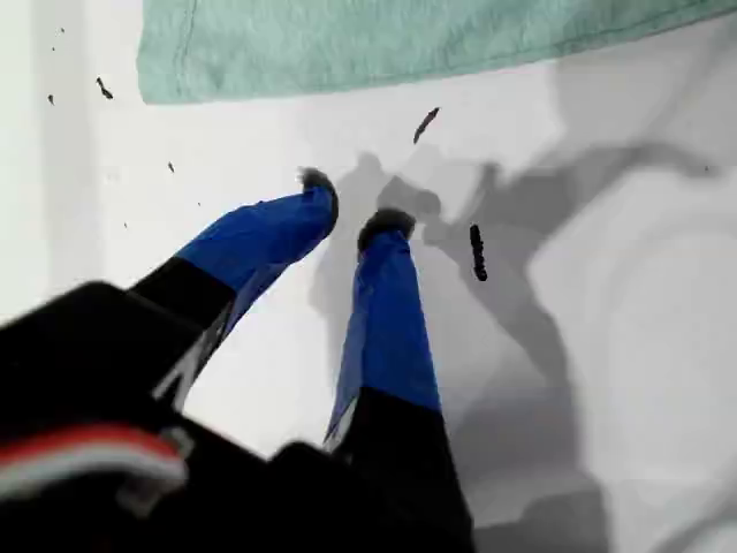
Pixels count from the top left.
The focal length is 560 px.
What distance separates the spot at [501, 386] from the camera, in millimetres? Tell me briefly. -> Measured from the camera, the spot at [501, 386] is 185 mm away.
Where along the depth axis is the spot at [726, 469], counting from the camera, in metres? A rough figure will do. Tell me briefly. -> Seen from the camera, the spot at [726, 469] lies at a depth of 0.16 m.
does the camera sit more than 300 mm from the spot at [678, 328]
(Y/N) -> N
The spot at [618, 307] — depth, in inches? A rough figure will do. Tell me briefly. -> The spot at [618, 307] appears at a camera distance of 6 in.
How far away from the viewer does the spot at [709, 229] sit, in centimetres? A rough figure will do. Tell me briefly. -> The spot at [709, 229] appears at a camera distance of 15 cm.
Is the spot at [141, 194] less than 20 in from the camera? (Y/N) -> Y
